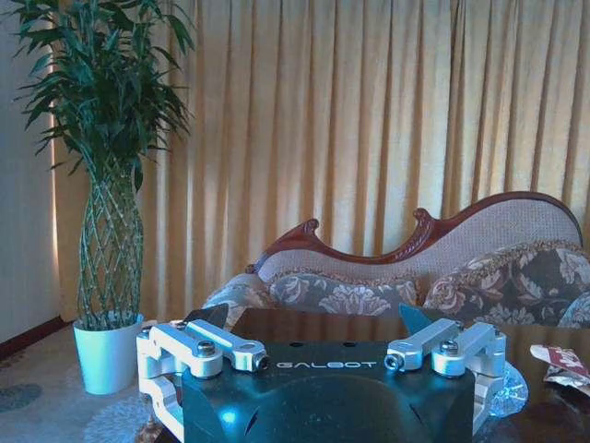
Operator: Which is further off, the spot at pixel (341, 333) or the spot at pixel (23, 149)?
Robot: the spot at pixel (23, 149)
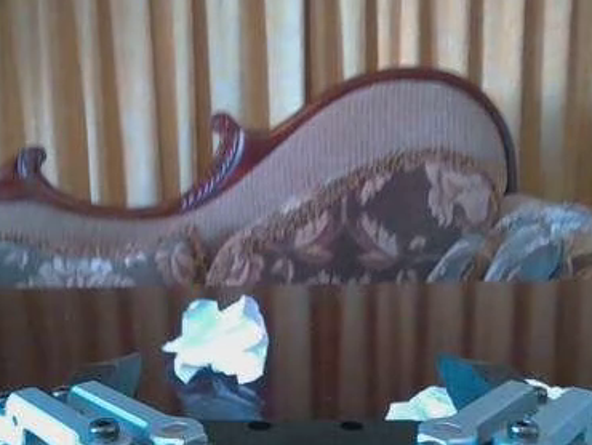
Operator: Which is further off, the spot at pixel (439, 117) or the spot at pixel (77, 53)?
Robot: the spot at pixel (77, 53)
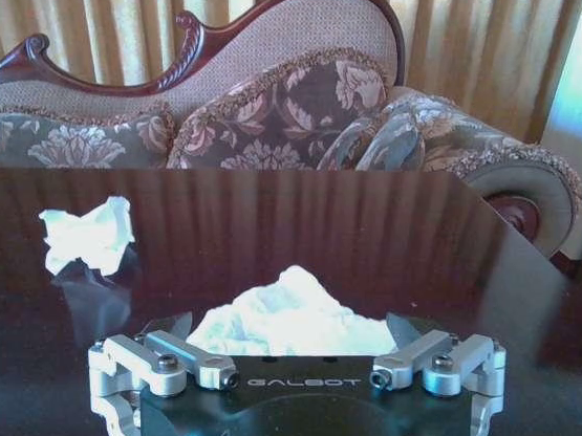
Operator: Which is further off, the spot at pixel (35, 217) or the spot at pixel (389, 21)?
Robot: the spot at pixel (389, 21)
